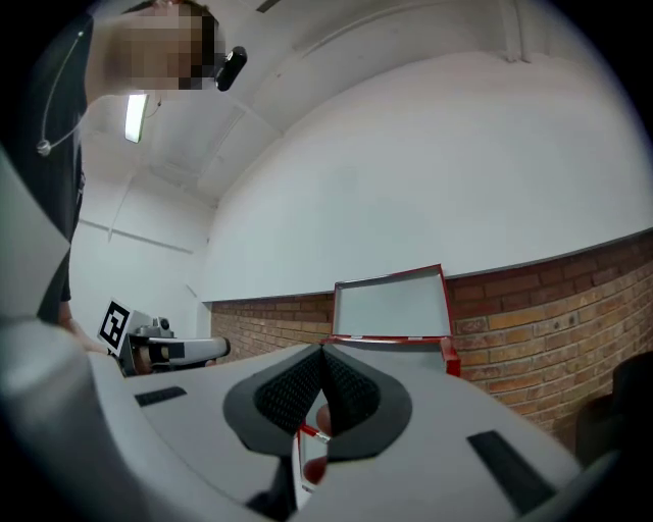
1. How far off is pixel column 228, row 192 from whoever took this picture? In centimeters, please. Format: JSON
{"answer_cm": 210.1}
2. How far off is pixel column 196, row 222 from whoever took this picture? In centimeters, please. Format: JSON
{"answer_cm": 196.7}
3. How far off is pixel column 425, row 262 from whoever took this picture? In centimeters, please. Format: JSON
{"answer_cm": 43.8}
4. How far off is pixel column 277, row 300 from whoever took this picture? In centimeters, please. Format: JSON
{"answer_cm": 101.0}
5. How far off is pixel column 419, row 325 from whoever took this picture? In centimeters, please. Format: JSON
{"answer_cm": 36.6}
